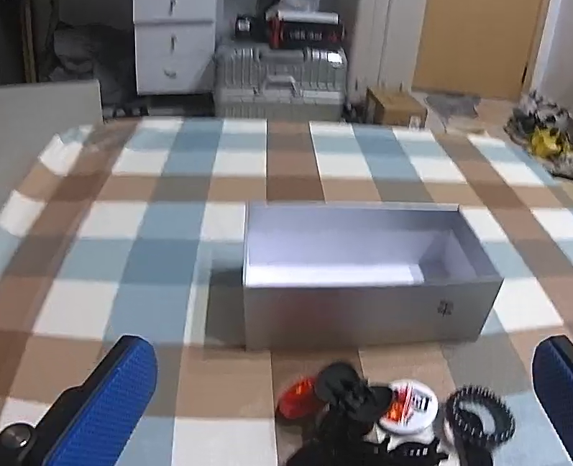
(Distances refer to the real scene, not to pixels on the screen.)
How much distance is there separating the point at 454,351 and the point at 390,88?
160.4cm

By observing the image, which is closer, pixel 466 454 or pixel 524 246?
pixel 466 454

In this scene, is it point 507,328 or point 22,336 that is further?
point 507,328

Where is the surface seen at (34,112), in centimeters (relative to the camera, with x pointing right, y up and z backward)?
(-36.9, 16.6, -54.8)

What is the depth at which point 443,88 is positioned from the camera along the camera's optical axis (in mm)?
2265

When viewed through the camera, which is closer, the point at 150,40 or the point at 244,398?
the point at 244,398

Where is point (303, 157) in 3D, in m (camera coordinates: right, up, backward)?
(0.021, 0.097, -0.562)

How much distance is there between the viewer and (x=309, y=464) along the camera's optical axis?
23.4cm

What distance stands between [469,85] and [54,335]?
246.3cm

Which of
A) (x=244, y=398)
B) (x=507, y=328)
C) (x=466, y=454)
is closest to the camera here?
(x=466, y=454)

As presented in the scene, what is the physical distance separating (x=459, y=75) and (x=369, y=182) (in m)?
2.06

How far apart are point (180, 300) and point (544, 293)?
0.33 meters

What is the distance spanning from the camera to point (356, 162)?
0.56 m

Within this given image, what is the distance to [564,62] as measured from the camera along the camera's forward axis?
1955 mm

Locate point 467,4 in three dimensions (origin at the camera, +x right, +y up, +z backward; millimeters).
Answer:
(928, 1212, -1973)

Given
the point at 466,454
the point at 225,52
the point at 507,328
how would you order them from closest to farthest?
1. the point at 466,454
2. the point at 507,328
3. the point at 225,52

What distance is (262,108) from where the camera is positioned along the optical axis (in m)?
1.54

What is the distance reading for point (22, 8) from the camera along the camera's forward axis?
154.7 centimetres

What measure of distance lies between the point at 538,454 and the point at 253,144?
0.49m

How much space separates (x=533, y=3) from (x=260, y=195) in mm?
2361

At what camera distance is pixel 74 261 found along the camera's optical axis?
0.38 meters

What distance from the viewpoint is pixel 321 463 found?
0.23 metres

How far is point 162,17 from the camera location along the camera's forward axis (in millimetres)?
1548
